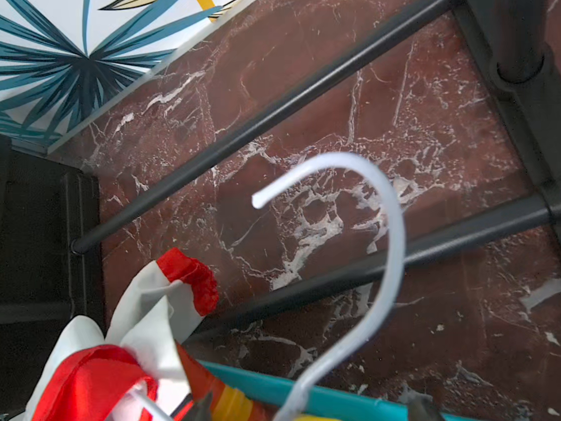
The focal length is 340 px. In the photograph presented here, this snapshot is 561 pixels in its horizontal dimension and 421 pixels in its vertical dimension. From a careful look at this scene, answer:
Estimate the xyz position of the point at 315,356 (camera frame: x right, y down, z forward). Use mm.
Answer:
(31, 118, 287)

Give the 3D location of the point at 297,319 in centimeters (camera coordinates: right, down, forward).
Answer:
(1.6, 9.2, 30.3)

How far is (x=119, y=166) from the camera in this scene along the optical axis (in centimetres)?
52.9

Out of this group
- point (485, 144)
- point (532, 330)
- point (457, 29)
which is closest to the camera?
point (532, 330)

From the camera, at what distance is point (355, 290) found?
0.275 meters

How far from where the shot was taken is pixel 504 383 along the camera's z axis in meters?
0.203

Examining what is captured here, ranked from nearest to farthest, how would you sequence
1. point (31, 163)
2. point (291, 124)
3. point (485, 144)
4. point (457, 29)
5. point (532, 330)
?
point (532, 330) < point (485, 144) < point (457, 29) < point (291, 124) < point (31, 163)

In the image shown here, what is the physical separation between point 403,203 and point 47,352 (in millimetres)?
528

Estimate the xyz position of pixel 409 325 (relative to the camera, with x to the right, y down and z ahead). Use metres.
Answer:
(0.098, 0.081, 0.244)

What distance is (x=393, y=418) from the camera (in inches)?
5.57

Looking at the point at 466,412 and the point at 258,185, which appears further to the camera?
the point at 258,185

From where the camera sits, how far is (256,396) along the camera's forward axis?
0.618ft

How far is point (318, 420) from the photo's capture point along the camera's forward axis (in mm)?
149

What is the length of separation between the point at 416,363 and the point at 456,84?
19.9cm

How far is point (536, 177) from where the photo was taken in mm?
191

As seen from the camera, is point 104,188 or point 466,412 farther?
point 104,188

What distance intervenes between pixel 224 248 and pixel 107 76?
14.59 inches

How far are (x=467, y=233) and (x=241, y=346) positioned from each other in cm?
23.5

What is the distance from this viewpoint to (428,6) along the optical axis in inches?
9.53

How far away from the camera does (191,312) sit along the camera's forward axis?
1.010 feet

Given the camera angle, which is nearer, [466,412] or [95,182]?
[466,412]

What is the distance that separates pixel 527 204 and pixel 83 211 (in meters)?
0.550
